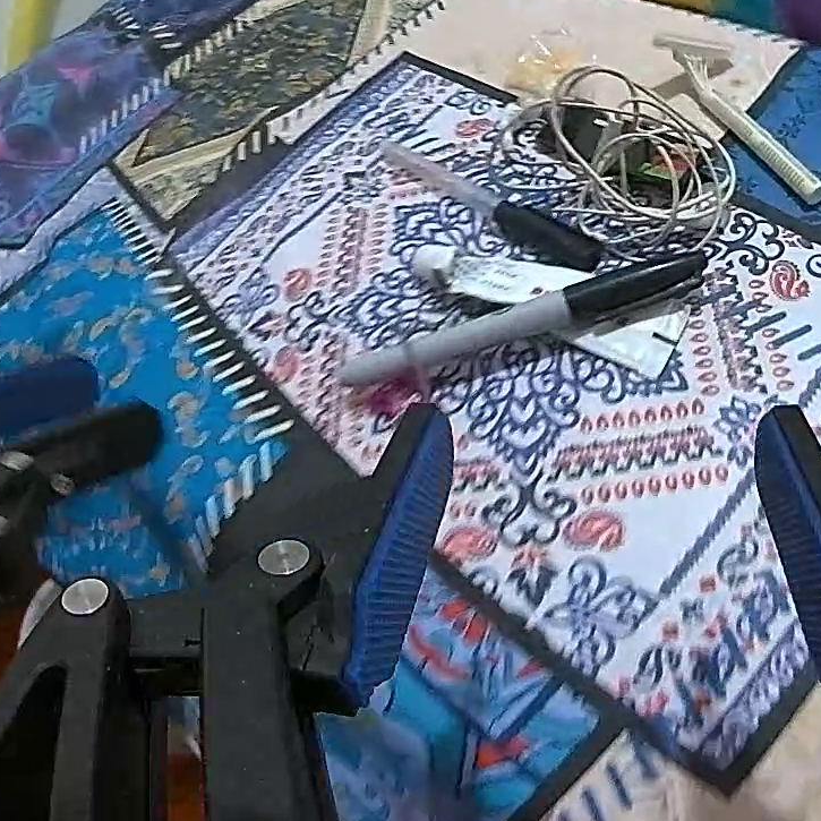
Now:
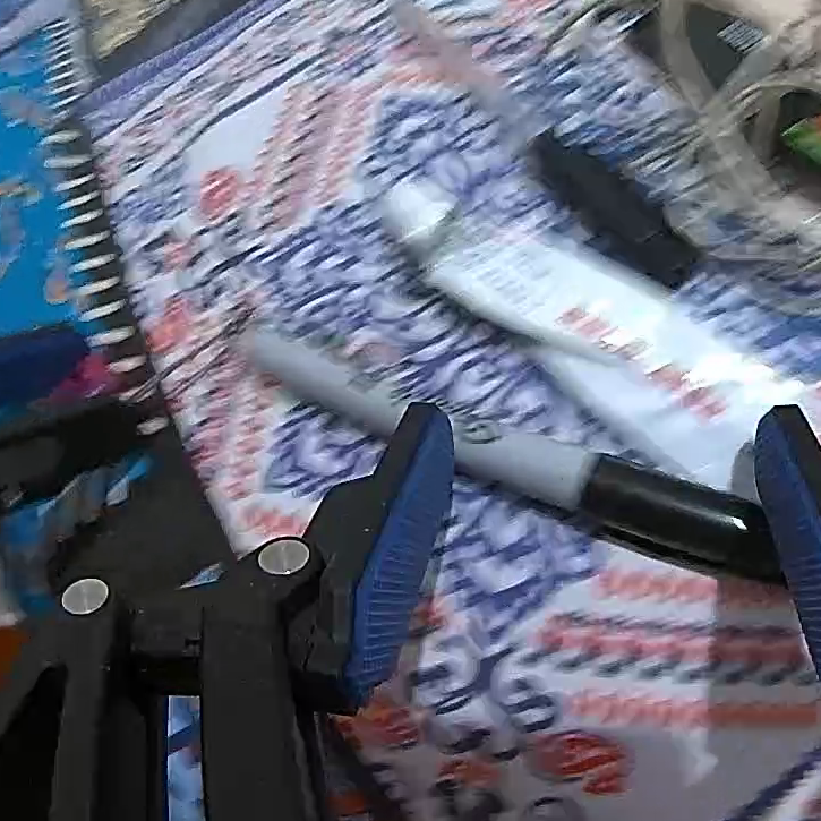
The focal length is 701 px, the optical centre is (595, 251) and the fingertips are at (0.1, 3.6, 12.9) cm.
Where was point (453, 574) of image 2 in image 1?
[498, 444]
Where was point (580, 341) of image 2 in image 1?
[545, 303]
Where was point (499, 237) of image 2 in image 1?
[488, 262]
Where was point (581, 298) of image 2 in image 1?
[540, 282]
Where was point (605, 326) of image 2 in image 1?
[557, 292]
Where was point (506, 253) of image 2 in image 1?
[494, 268]
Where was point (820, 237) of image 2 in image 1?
[666, 220]
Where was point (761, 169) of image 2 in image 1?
[625, 191]
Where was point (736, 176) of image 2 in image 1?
[612, 198]
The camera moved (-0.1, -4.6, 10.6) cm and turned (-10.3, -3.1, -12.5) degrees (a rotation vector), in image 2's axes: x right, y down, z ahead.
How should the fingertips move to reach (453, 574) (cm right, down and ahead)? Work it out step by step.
Match in image 1: (498, 444)
Lens distortion: large, but it has little effect on this depth
With the camera's turn undone = (498, 444) rotated by (10.3, 3.1, 12.5) degrees = (514, 293)
Parallax in y = 293 - 574 = -281 px
Pixels from centre = 293 - 251 = 42 px
Depth = (focal length · move down - pixels from centre · move ahead) / parallax = (701 · (-4.6) - 42 · 10.6) / (-281) = (-3224.6 - 445.2) / (-281) = -3669.8 / (-281) = 13.1 cm
Right of the camera ≈ -2.9 cm
Down from the camera ≈ 6.7 cm
From the fingertips = (right, down, depth) - fingertips = (-2.9, 6.7, 13.1) - (0.1, 3.6, 12.9) = (-3.0, 3.1, 0.2) cm
Between the fingers? no
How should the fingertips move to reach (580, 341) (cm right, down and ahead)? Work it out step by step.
Match in image 1: (545, 303)
Lens distortion: small
With the camera's turn undone = (545, 303) rotated by (10.3, 3.1, 12.5) degrees = (586, 170)
Parallax in y = 170 - 341 = -171 px
Pixels from centre = 170 - 251 = -81 px
Depth = (focal length · move down - pixels from centre · move ahead) / parallax = (701 · (-4.6) - (-81) · 10.6) / (-171) = (-3224.6 - (-858.6)) / (-171) = -2366 / (-171) = 13.8 cm
Right of the camera = (x - centre x) · depth / focal length = (580 - 595) · 13.8 / 701 = -0.3 cm
Down from the camera = (y - centre y) · depth / focal length = (341 - 251) · 13.8 / 701 = 1.8 cm
From the fingertips = (right, down, depth) - fingertips = (-0.3, 1.8, 13.8) - (0.1, 3.6, 12.9) = (-0.4, -1.8, 0.9) cm
Between the fingers? maybe
